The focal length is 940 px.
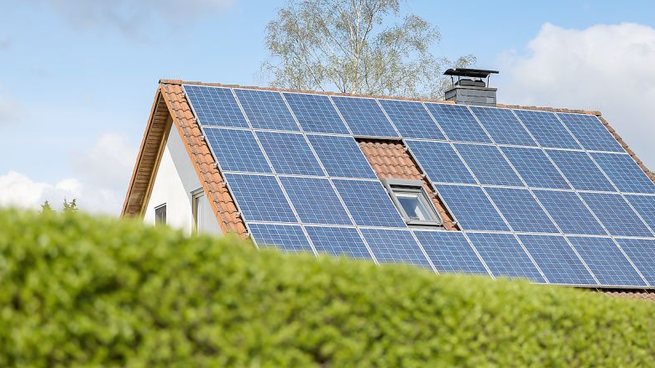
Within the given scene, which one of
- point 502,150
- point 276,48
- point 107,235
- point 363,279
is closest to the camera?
point 107,235

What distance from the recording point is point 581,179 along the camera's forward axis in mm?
20403

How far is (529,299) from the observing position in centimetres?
836

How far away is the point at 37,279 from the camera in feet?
17.4

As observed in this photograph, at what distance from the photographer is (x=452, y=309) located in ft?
25.0

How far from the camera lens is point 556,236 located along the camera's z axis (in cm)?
1808

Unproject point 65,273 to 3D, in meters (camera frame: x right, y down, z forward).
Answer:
(-1.50, 0.51, 5.41)

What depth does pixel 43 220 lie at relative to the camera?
553 centimetres

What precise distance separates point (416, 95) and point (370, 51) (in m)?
2.48

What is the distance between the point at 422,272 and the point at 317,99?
13445mm

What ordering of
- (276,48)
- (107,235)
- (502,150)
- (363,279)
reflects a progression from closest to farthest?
(107,235) → (363,279) → (502,150) → (276,48)

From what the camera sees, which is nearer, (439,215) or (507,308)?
(507,308)

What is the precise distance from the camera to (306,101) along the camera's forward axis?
2046 cm

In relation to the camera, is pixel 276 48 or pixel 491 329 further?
pixel 276 48

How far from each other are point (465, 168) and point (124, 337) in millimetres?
14359

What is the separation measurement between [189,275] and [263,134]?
1274cm

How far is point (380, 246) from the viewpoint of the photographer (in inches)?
637

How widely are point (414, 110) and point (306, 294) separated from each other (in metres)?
15.2

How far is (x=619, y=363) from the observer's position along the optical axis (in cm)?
919

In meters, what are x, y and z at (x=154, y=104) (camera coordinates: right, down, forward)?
(-3.74, -1.72, 20.43)

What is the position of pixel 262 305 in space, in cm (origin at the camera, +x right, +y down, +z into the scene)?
(-44, 81, 631)

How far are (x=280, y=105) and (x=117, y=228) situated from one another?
14349 millimetres

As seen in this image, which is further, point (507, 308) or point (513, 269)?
point (513, 269)
